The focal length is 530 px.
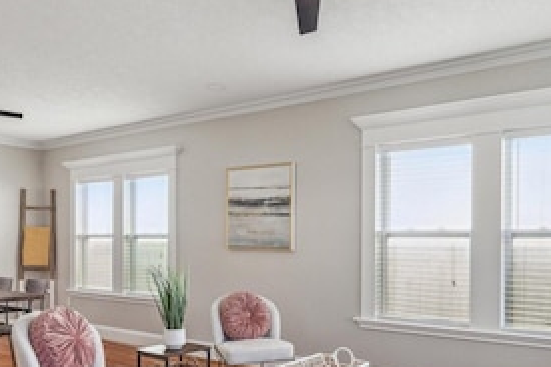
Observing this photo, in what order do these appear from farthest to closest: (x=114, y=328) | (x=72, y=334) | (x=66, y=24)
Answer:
(x=114, y=328)
(x=66, y=24)
(x=72, y=334)

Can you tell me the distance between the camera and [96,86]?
4918 mm

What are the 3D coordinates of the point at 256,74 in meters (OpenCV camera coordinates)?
(-0.14, -0.86, 4.52)

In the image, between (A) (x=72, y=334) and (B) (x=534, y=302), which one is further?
(B) (x=534, y=302)

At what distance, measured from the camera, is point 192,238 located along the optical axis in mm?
5685

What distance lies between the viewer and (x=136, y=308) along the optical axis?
6.21m

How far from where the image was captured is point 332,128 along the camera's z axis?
475cm

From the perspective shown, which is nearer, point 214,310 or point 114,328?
point 214,310

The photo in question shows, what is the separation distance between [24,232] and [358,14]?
18.9 feet

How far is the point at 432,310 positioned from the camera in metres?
4.06

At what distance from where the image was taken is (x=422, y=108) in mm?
4184

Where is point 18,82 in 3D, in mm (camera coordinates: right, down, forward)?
(-2187, -827, 4839)

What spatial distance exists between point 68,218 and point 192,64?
373cm

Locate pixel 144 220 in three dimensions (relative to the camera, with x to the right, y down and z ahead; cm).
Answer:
(-150, 47, 627)

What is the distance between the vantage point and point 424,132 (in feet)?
13.7

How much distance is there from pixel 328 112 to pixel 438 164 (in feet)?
3.74

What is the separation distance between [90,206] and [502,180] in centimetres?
509

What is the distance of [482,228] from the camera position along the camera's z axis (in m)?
3.82

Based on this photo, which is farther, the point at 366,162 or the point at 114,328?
the point at 114,328

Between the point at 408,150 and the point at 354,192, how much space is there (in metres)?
0.57

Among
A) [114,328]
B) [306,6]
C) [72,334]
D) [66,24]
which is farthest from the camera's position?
[114,328]

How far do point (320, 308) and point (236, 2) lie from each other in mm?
2661

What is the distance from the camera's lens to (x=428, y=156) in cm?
420
